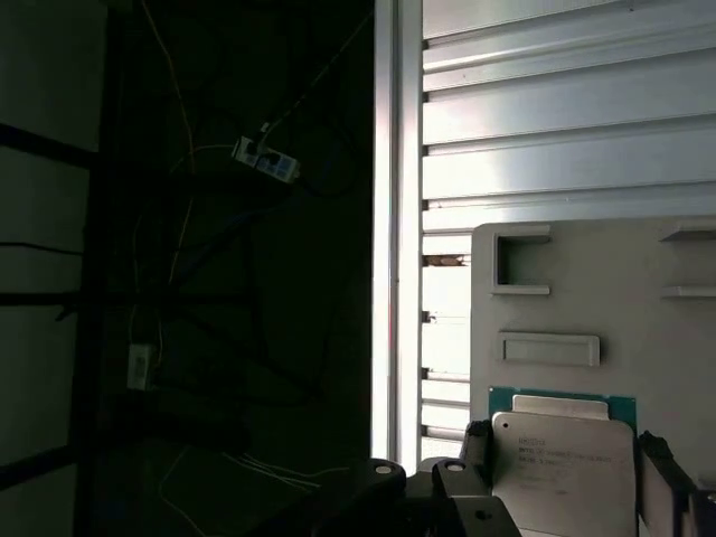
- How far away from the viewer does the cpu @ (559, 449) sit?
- 13.7 cm
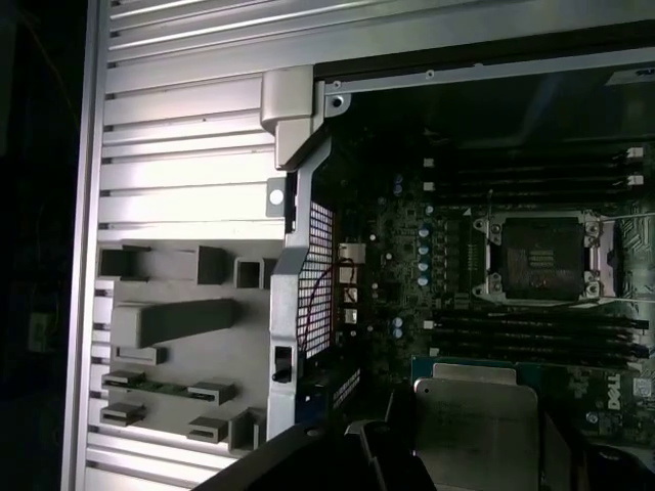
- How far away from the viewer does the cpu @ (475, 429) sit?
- 11.9 cm
